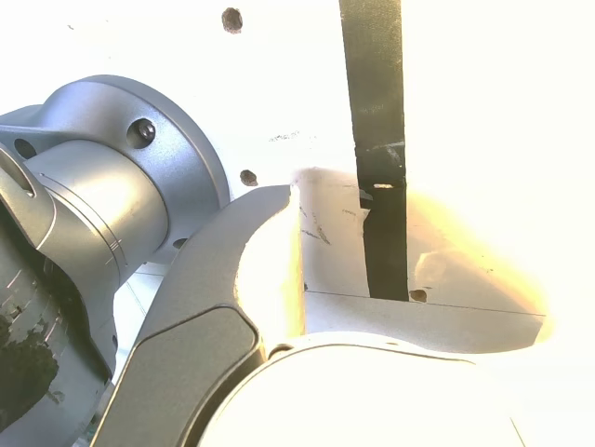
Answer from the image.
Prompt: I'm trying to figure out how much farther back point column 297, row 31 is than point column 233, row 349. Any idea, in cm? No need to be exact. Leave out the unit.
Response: 7

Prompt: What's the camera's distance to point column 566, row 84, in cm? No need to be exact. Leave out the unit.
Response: 12

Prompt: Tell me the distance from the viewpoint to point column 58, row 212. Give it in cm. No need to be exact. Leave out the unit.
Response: 12

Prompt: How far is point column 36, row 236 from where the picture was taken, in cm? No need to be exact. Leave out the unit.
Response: 11

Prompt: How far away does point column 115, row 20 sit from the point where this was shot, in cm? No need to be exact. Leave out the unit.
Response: 15

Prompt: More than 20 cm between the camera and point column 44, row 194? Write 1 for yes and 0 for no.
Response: 0

